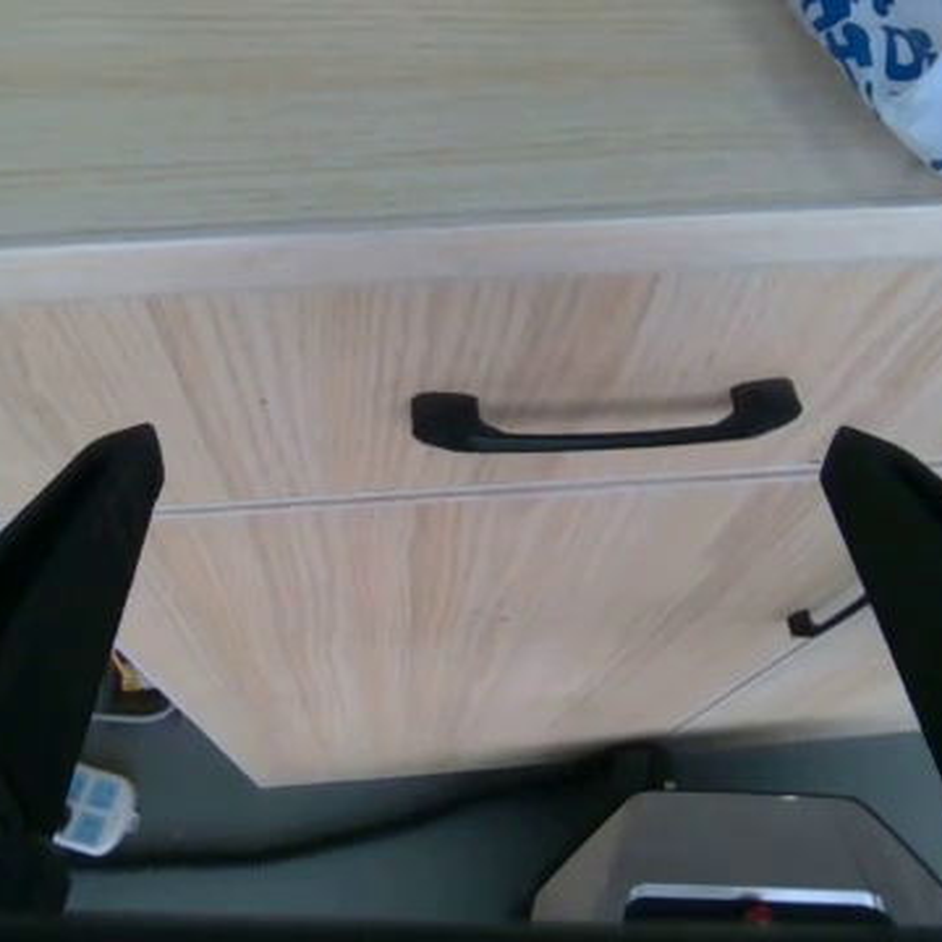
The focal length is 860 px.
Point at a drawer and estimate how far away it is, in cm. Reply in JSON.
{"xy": [417, 637], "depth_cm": 47.0}
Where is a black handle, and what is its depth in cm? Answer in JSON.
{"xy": [451, 427], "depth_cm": 25.5}
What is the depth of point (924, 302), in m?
0.237
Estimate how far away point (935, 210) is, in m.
0.201
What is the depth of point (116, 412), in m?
0.249
